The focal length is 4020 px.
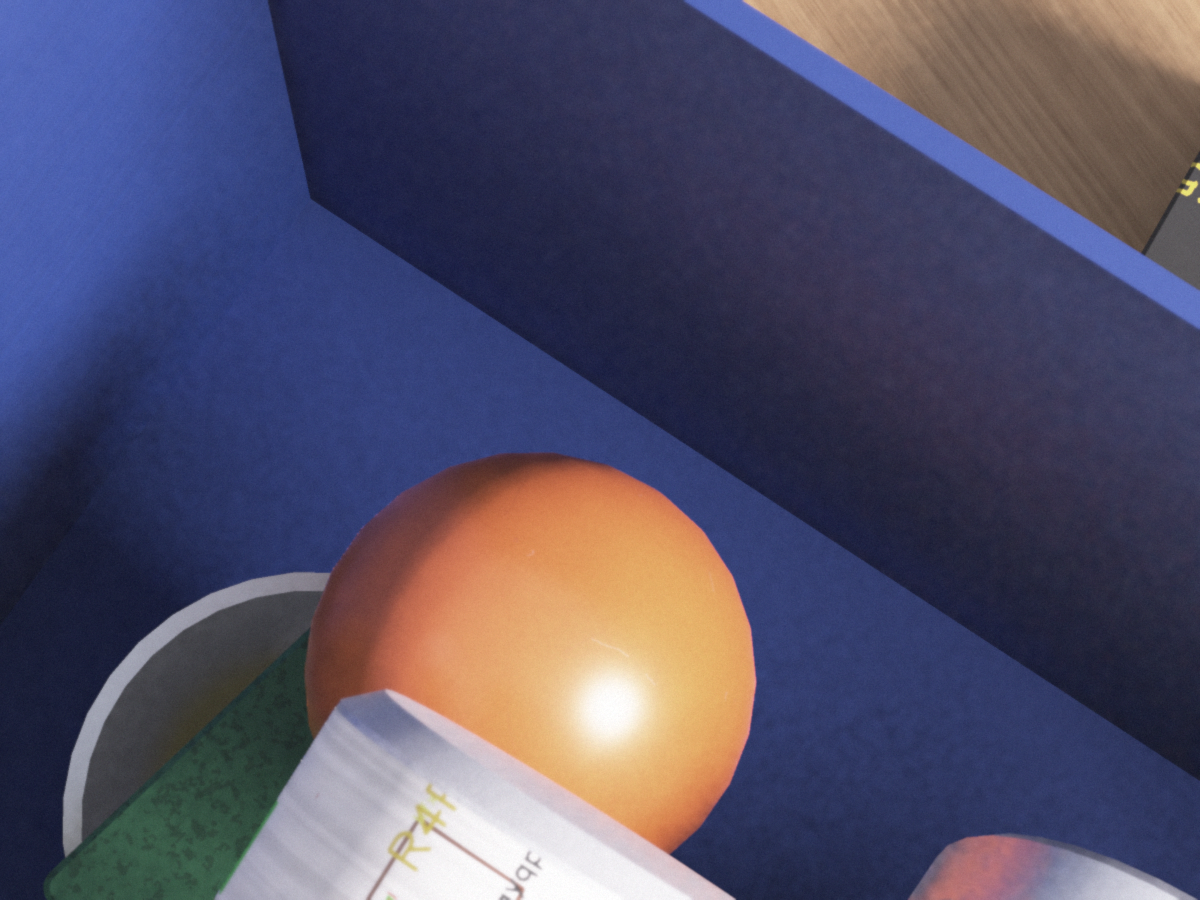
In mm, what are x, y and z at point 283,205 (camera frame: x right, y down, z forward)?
(-56, -44, 716)

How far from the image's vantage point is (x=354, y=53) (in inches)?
24.69

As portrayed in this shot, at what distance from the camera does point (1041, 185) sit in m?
0.735

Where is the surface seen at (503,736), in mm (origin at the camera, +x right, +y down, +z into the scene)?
(-14, 40, 564)

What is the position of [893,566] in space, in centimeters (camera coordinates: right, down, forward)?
(5.2, 2.0, 70.5)

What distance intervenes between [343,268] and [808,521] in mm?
96

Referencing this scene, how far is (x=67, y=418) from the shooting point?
0.671 m

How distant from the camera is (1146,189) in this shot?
2.413ft

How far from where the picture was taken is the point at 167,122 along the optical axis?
24.46 inches

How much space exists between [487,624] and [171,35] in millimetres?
104

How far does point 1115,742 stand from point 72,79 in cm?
24.1

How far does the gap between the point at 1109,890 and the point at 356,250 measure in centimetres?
24.6

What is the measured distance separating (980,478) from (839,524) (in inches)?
3.28

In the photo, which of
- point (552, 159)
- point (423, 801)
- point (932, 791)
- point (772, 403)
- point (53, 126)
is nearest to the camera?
point (423, 801)

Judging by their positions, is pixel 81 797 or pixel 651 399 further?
pixel 651 399

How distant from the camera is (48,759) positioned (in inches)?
27.79

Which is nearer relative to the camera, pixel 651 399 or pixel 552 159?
pixel 552 159

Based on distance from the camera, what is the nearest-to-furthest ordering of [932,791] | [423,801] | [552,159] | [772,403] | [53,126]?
[423,801]
[53,126]
[552,159]
[772,403]
[932,791]

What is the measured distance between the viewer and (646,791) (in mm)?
572

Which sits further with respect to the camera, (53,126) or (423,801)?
(53,126)

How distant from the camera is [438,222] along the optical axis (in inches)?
27.11

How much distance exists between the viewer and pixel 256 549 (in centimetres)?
71.5

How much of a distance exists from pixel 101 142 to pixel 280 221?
126mm
